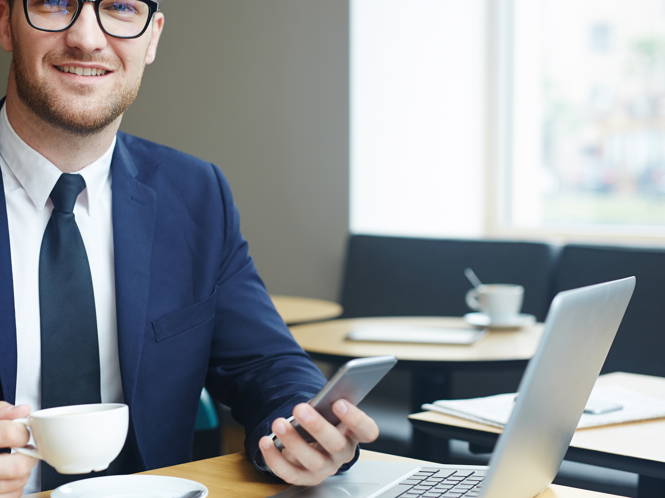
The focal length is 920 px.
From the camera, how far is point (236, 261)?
1490mm

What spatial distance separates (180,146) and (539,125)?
5.35 feet

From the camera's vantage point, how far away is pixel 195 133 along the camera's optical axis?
13.8 feet

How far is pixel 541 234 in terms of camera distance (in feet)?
12.4

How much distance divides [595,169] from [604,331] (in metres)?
2.83

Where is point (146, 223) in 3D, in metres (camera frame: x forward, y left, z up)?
(1.39, 0.28, 0.04)

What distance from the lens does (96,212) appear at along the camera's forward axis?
1365 mm

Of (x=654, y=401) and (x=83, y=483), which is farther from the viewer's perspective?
(x=654, y=401)

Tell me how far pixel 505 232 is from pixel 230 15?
1.54m

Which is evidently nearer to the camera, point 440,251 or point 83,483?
point 83,483

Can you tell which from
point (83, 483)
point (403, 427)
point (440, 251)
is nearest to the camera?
point (83, 483)

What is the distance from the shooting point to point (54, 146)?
1337 mm

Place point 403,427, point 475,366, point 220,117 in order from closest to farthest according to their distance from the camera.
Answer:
point 475,366, point 403,427, point 220,117

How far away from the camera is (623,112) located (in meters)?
3.56

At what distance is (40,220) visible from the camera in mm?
1300

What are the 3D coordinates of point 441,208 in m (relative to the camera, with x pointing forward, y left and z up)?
(3.93, -0.46, 0.17)

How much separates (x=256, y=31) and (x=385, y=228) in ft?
3.41

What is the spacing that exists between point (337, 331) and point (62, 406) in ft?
4.35

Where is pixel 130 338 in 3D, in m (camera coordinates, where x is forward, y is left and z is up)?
(1.28, 0.29, -0.13)

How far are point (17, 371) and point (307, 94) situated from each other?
2754 mm

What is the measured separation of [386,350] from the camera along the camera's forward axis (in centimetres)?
217

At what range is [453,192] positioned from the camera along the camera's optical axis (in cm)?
393

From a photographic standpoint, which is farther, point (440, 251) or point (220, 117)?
point (220, 117)
